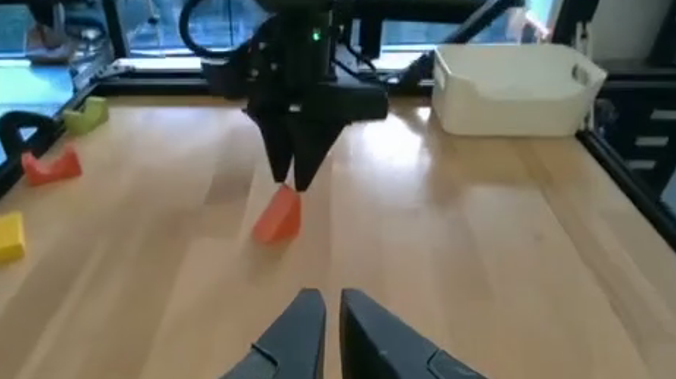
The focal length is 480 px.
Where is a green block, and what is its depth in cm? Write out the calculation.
Position in the image: (85, 119)
Edges: (66, 127), (105, 105)
Span in pixels = sqrt((105 - 66)^2 + (127 - 105)^2) = 45 px
Real span: about 6.7 cm
Depth = focal length * real span / span in pixels = 480 * 6.7 / 45 = 71.5 cm
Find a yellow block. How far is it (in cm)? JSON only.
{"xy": [8, 234], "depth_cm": 47.0}
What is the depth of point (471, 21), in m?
0.692
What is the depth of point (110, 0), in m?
2.055
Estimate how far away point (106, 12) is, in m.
2.085
